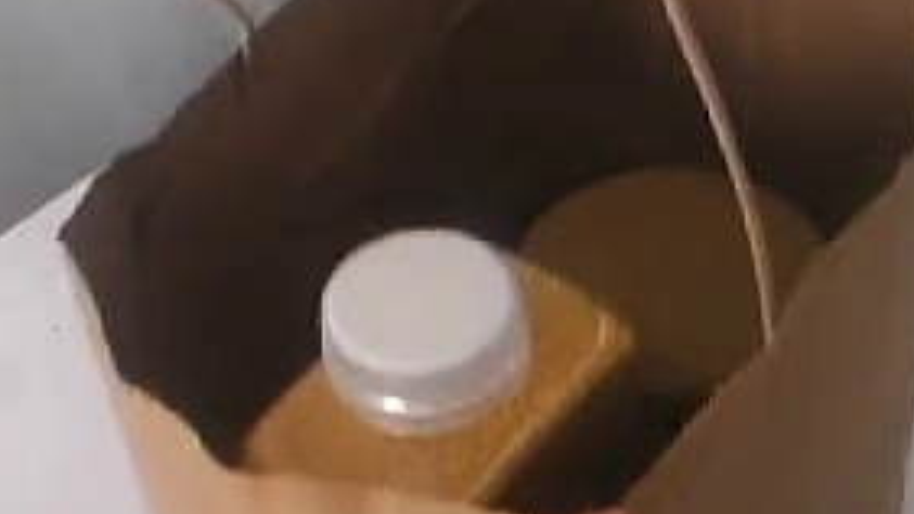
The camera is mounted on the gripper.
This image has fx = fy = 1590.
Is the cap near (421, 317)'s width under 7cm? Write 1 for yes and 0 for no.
1
